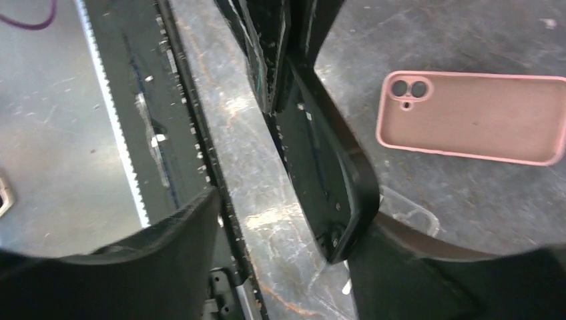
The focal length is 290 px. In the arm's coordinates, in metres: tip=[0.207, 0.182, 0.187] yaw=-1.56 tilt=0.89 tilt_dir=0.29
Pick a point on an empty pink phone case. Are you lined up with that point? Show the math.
Empty pink phone case: pixel (474, 116)
Going straight down, the gripper lands at: (330, 170)
Gap right in the image ≈ 0.135 m
Gap up in the image ≈ 0.053 m
Image right, in the arm's axes = (cos(yaw), sin(yaw)) = (cos(-1.56), sin(-1.56)) = (0.011, -1.000)
Image up, in the arm's axes = (-sin(yaw), cos(yaw)) = (1.000, 0.011)
Move = gap right × image right + gap up × image up = 0.135 × (0.011, -1.000) + 0.053 × (1.000, 0.011) = (0.054, -0.134) m
Goal = tip + move = (0.207, 0.182) + (0.054, -0.134) = (0.261, 0.048) m
Length of the move = √(0.054² + (-0.134)²) = 0.144 m
Lined up (within 0.02 m)? 0.144 ≥ 0.02, so no
